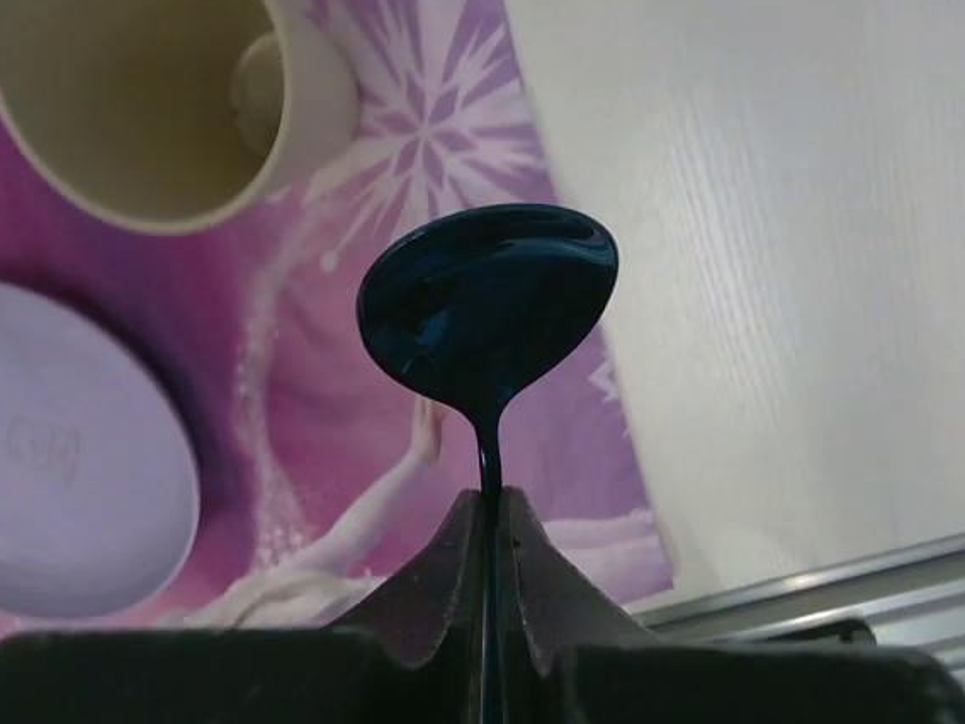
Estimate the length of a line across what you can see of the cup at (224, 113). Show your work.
Physical size ≈ 13.2 cm
Edge pixels: (0, 113), (357, 113)
Size in pixels = 357 - 0 = 357 px
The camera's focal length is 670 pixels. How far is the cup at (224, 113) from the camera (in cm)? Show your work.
Depth = focal length * physical size / size in pixels = 670 * 13.2 / 357 = 24.8 cm
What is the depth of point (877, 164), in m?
0.300
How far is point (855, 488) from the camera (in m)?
0.358
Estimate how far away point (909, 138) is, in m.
0.296
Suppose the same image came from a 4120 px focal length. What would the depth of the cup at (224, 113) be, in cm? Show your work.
Depth = focal length * physical size / size in pixels = 4120 * 13.2 / 357 = 152.3 cm
